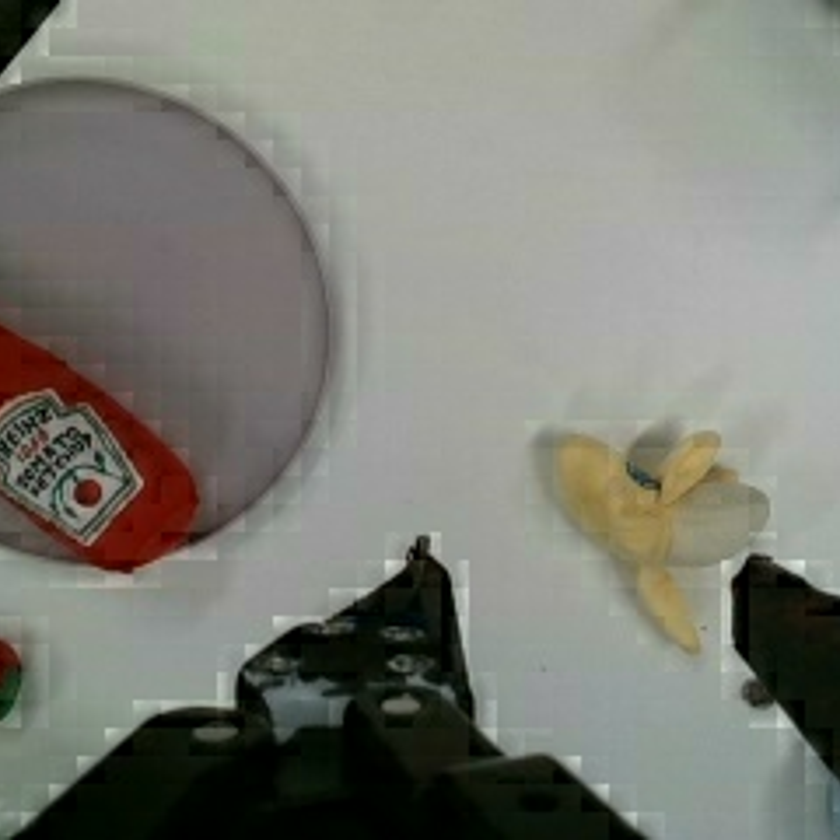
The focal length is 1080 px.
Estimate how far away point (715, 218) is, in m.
0.577
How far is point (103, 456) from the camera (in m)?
0.513
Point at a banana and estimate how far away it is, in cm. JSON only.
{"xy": [652, 512], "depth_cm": 56.3}
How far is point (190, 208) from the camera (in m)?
0.561
